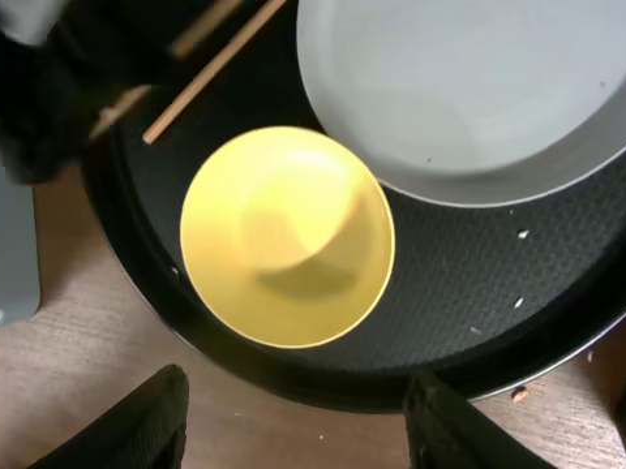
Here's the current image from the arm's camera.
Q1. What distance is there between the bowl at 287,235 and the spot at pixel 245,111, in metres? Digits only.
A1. 0.084

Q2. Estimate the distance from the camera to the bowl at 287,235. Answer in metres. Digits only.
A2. 0.273

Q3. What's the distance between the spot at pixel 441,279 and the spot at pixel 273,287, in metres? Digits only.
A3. 0.104

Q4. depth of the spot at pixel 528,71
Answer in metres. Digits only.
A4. 0.225

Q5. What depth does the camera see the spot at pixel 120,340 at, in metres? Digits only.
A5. 0.327

